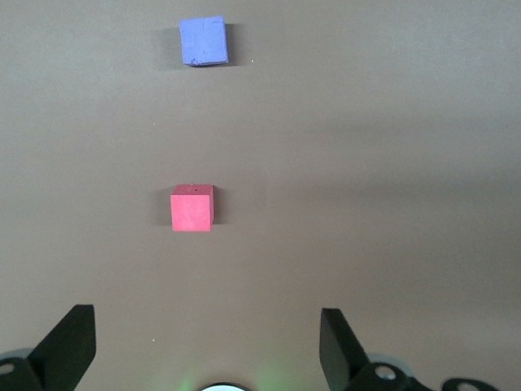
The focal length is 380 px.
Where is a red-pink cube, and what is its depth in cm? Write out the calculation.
Position in the image: (191, 200)
Endpoints: (192, 184), (192, 230)
Apparent size = 230 - 184 = 46 px
True size ≈ 7.6 cm
Depth = focal length × true size / apparent size = 380 × 7.6 / 46 = 62.8 cm
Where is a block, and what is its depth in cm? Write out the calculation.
Position in the image: (204, 42)
Endpoints: (201, 18), (206, 65)
Apparent size = √((206 - 201)² + (65 - 18)²) = 47 px
True size ≈ 6.2 cm
Depth = focal length × true size / apparent size = 380 × 6.2 / 47 = 50.1 cm
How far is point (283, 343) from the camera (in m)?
0.712
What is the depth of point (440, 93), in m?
0.588
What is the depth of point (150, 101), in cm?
60.7
